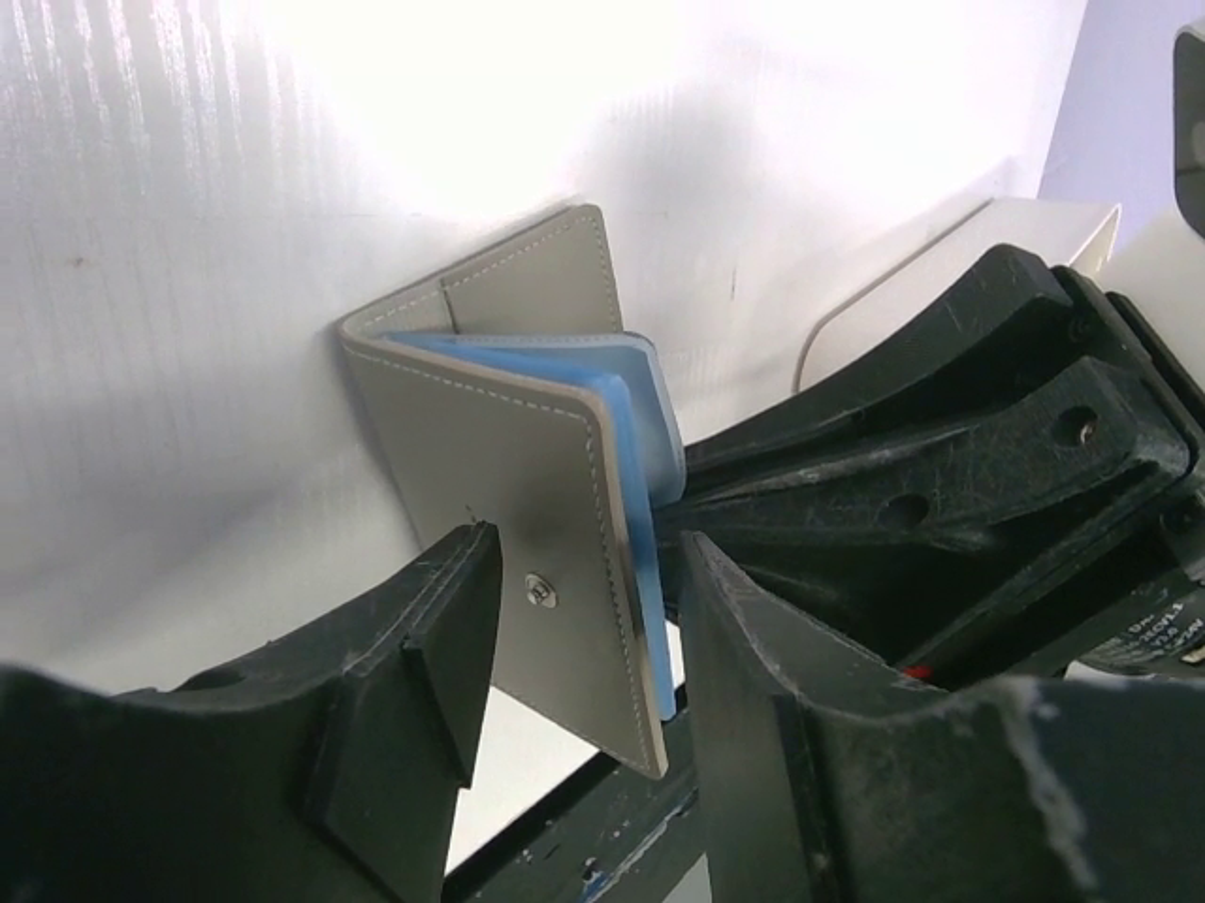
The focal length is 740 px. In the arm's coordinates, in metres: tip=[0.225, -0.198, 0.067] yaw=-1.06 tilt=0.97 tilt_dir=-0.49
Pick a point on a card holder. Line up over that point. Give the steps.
Card holder: pixel (492, 443)
Where the gripper would land: (584, 537)
Offset right in the image: about -0.010 m
Offset up in the image: about 0.021 m
Image right, in the arm's axes = (cos(yaw), sin(yaw)) = (cos(-1.06), sin(-1.06)) = (0.489, -0.872)
Image up, in the arm's axes = (-sin(yaw), cos(yaw)) = (0.872, 0.489)
Move = offset right * image right + offset up * image up = -0.010 * (0.489, -0.872) + 0.021 * (0.872, 0.489) = (0.013, 0.019) m
New position = tip + move = (0.225, -0.198) + (0.013, 0.019) = (0.238, -0.179) m
Length of the move = sqrt(0.013^2 + 0.019^2) = 0.023 m
Lined up already (within 0.02 m)? 0.023 >= 0.02, so no
